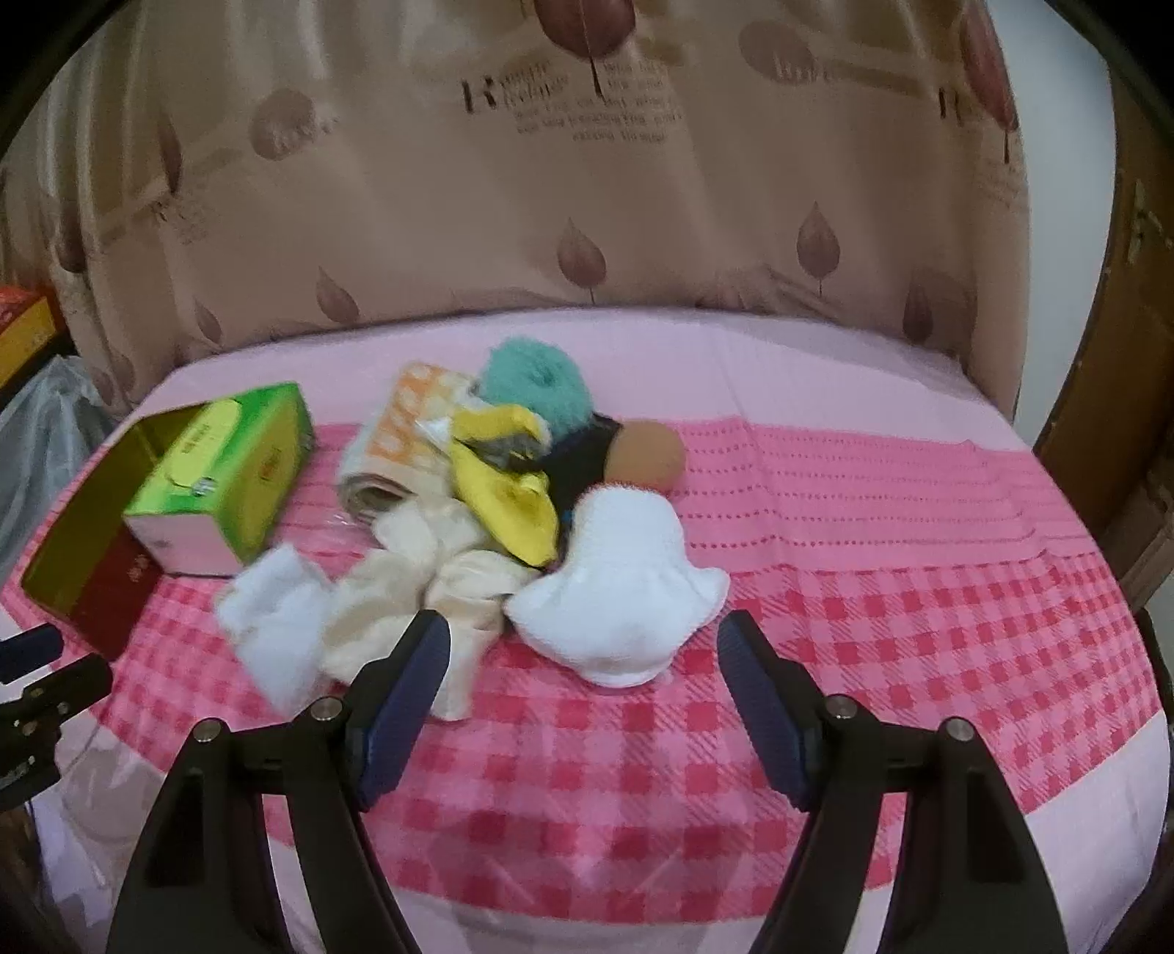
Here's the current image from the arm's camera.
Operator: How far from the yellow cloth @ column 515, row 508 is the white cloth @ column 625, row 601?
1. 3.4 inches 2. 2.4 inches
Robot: 2. 2.4 inches
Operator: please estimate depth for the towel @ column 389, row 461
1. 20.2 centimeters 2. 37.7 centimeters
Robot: 1. 20.2 centimeters
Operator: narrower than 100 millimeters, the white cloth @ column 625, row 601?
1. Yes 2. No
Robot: 1. Yes
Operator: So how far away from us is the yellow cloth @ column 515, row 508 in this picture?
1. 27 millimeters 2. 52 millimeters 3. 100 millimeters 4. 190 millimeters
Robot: 4. 190 millimeters
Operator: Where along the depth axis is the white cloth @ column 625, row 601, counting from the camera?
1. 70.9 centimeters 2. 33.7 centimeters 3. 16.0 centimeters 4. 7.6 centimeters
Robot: 3. 16.0 centimeters
